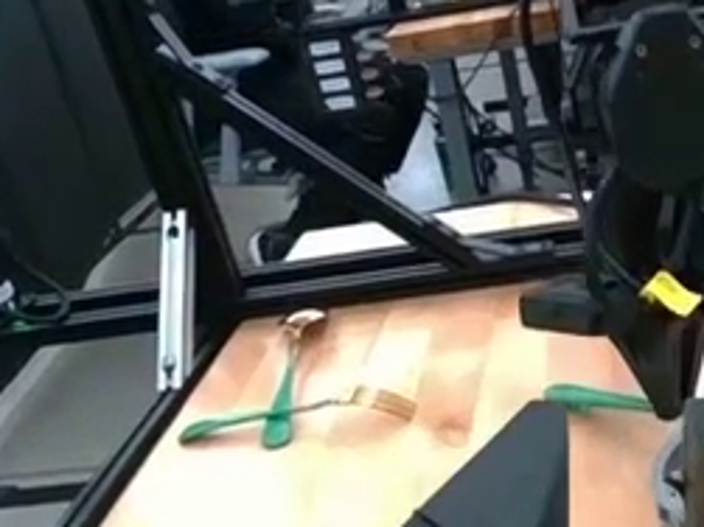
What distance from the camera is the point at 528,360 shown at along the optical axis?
66.4 centimetres

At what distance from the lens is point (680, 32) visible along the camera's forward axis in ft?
1.24

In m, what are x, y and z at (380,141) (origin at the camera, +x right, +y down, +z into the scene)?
(0.089, -0.338, 2.568)

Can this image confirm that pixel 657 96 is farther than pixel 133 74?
No

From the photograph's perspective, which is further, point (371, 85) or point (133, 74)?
point (371, 85)

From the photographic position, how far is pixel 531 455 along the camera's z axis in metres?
0.09

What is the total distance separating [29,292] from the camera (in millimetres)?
929

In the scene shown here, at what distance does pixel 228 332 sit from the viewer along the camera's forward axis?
86.1 cm

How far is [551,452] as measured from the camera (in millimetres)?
86

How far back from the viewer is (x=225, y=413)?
2.353 feet

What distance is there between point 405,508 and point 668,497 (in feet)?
0.89

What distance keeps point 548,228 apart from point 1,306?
0.51 meters

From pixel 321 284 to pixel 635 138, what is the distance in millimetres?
498

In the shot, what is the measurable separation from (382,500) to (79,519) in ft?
0.64

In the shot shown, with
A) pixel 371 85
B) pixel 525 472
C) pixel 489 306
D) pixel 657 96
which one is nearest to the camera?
pixel 525 472

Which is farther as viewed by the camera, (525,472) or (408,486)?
(408,486)

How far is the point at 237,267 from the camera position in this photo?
0.88 metres

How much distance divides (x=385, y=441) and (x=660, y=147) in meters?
0.30

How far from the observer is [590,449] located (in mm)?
536

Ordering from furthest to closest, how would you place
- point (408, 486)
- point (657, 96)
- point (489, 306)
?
point (489, 306) → point (408, 486) → point (657, 96)

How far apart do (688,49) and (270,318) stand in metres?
0.55

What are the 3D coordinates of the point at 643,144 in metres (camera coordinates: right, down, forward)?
(0.131, -0.054, 0.394)

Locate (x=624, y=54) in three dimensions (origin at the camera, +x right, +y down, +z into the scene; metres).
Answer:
(0.119, -0.092, 0.386)
